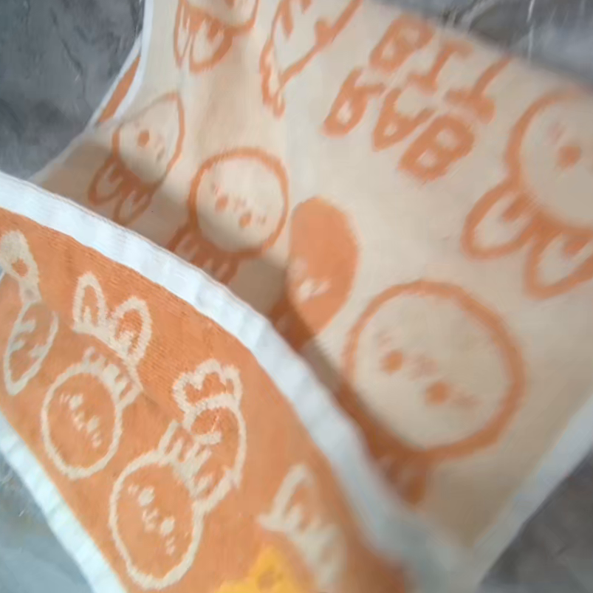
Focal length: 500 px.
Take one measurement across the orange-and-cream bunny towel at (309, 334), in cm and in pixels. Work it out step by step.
Real span ≈ 24.9 cm
Opposite edges: (73, 143), (530, 514)
Span in pixels = sqrt((530 - 73)^2 + (514 - 143)^2) = 589 px
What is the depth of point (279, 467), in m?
0.163
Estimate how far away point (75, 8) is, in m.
0.285
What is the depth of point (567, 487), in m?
0.150
